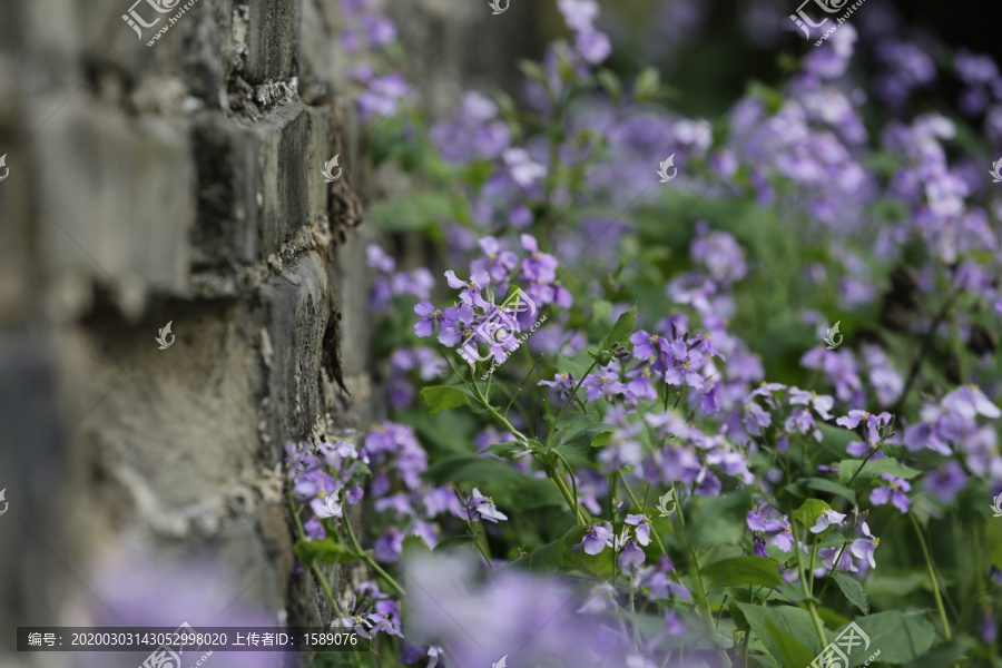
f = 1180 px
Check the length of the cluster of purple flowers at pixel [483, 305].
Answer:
3.1 inches
